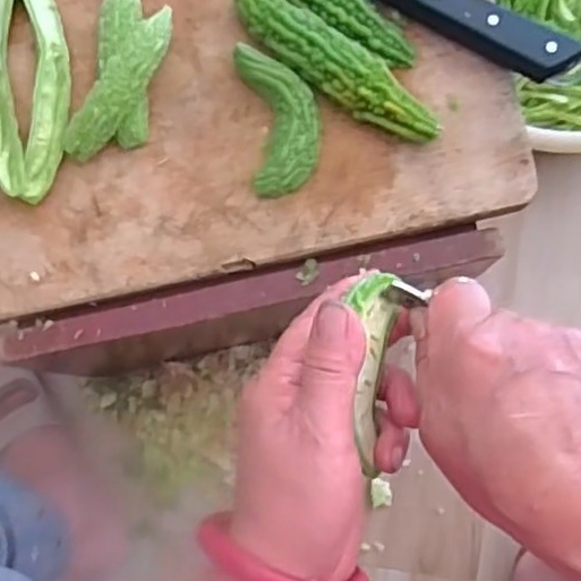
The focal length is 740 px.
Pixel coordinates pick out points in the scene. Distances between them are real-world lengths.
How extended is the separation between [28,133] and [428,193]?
259 mm

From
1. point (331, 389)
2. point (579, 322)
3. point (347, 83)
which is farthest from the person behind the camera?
point (579, 322)

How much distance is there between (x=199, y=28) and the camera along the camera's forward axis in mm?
505

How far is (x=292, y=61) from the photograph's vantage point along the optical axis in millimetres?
481

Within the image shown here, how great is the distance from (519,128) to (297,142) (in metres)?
0.14

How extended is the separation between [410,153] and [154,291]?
188mm

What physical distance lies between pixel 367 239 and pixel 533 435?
237mm

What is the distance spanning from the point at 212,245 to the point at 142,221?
49mm

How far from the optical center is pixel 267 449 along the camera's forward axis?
0.29 m

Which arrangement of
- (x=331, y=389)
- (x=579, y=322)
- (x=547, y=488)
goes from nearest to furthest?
(x=547, y=488) → (x=331, y=389) → (x=579, y=322)

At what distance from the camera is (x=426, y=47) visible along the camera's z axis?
0.49 metres

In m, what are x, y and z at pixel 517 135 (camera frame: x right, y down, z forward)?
(0.145, -0.098, 0.483)

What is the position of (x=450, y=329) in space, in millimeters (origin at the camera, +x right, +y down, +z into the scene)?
(61, 15, 284)

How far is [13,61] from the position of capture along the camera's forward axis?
1.622ft

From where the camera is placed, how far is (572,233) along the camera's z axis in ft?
2.36

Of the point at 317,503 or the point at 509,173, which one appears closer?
the point at 317,503

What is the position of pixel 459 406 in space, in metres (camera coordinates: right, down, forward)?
(0.063, 0.044, 0.273)

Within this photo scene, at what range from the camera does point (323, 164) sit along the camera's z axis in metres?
0.48

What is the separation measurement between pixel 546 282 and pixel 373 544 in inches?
11.75

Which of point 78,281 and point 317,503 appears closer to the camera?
point 317,503

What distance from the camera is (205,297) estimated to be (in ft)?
1.59

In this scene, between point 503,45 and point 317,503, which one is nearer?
point 317,503

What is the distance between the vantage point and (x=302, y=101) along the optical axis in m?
0.47
